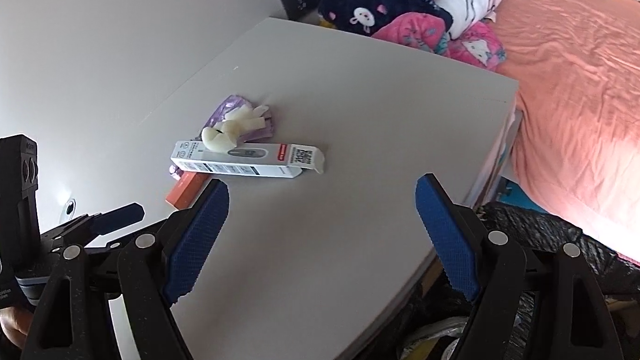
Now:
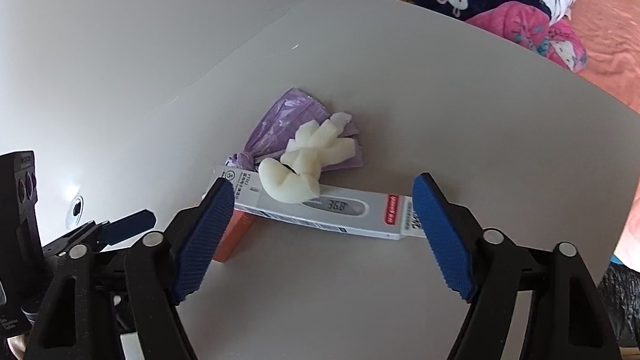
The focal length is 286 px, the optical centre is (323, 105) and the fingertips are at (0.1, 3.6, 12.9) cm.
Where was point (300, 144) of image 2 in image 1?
[227, 119]
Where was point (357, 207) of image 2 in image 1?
[261, 152]
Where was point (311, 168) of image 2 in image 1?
[232, 130]
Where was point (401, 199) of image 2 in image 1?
[288, 146]
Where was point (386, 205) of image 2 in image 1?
[279, 150]
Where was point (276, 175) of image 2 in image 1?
[210, 135]
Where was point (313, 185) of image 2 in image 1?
[233, 139]
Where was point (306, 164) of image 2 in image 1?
[228, 127]
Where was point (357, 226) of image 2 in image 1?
[261, 163]
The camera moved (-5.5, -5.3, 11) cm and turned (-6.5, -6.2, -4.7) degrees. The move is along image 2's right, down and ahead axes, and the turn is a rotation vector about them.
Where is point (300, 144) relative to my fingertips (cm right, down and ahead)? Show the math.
Same point in image 1: (227, 119)
Lens distortion: small
Corrected for the turn = (227, 119) rotated by (6.5, 6.2, 4.7) degrees = (261, 80)
Shift in y = 80 - 144 = -64 px
Pixels from centre = 80 - 105 = -25 px
Depth = (focal length * move down - pixels from centre * move ahead) / shift = (286 * (-5.3) - (-25) * 11) / (-64) = (-1515.8 - (-275)) / (-64) = -1240.8 / (-64) = 19.4 cm
Right of the camera = (x - centre x) * depth / focal length = (300 - 323) * 19.4 / 286 = -1.6 cm
Down from the camera = (y - centre y) * depth / focal length = (144 - 105) * 19.4 / 286 = 2.6 cm
From the fingertips = (right, down, depth) - fingertips = (-1.6, 2.6, 19.4) - (0.1, 3.6, 12.9) = (-1.7, -1.0, 6.5) cm
Between the fingers? no
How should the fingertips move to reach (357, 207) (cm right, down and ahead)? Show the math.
Same point in image 1: (261, 152)
Lens distortion: small
Corrected for the turn = (261, 152) rotated by (6.5, 6.2, 4.7) degrees = (291, 115)
Shift in y = 115 - 207 = -92 px
Pixels from centre = 115 - 105 = 10 px
Depth = (focal length * move down - pixels from centre * move ahead) / shift = (286 * (-5.3) - 10 * 11) / (-92) = (-1515.8 - 110) / (-92) = -1625.8 / (-92) = 17.7 cm
Right of the camera: about 2.2 cm
Down from the camera: about 6.6 cm
From the fingertips = (right, down, depth) - fingertips = (2.2, 6.6, 17.7) - (0.1, 3.6, 12.9) = (2.1, 3.0, 4.8) cm
Between the fingers? no
